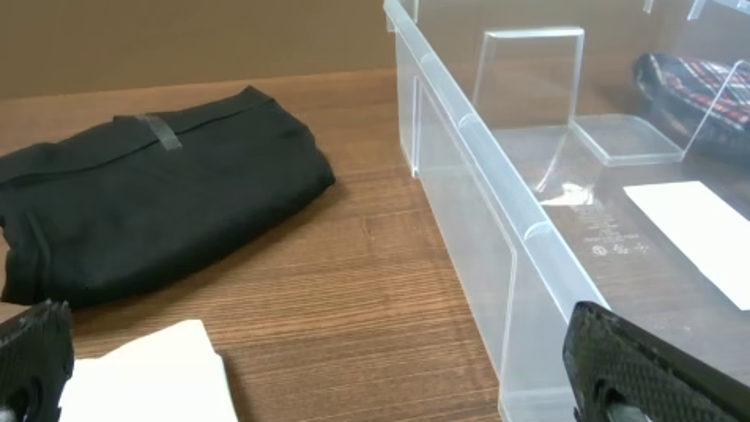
- How far is the black garment @ (120, 207) from the end effector fingertips? Round it. Reply in plain English.
- roughly 28cm
